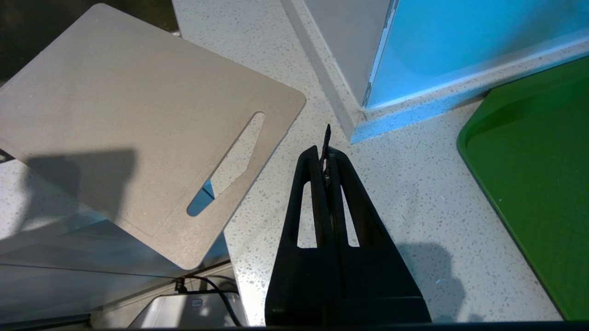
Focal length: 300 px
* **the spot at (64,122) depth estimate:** 39.6 centimeters
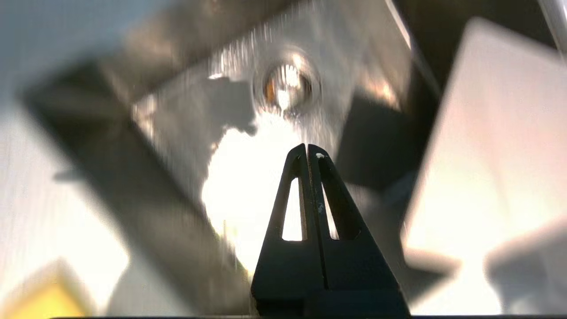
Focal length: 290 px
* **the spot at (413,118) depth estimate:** 49.1 centimeters
